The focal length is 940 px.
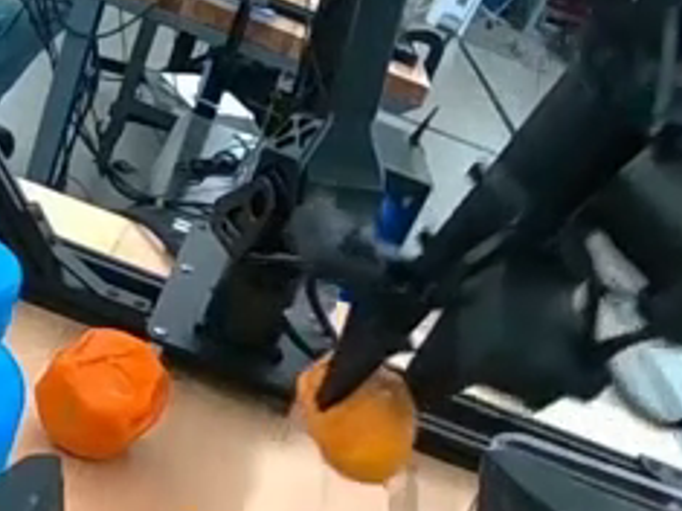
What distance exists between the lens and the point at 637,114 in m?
0.420

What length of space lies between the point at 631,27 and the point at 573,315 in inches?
4.88

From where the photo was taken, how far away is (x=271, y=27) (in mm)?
1793

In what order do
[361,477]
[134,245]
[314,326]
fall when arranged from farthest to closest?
[134,245] → [314,326] → [361,477]

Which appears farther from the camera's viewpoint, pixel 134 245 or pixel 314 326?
pixel 134 245

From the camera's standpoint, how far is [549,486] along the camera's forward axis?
0.097 meters

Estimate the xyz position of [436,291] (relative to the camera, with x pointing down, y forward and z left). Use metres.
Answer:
(0.017, 0.443, -0.042)

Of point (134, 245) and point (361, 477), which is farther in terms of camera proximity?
point (134, 245)

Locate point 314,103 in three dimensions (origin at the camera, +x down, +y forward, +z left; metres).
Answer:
(-0.089, 0.572, 0.018)

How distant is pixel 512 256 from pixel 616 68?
0.090 m

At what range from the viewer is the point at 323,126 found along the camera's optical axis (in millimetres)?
565

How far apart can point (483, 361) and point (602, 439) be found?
371mm

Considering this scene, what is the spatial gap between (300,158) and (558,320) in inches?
7.96

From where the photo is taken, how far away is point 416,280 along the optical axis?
44.1 centimetres

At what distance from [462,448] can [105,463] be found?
268 millimetres

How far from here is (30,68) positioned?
2.399 m

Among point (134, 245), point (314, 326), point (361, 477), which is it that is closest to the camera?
point (361, 477)

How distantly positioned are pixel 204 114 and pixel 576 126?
275.0 centimetres

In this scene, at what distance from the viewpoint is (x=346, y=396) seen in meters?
0.482

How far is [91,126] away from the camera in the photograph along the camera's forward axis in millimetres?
2968

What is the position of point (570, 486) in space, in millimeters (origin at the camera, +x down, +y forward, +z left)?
(23, 97, -23)

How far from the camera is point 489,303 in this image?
1.458 ft
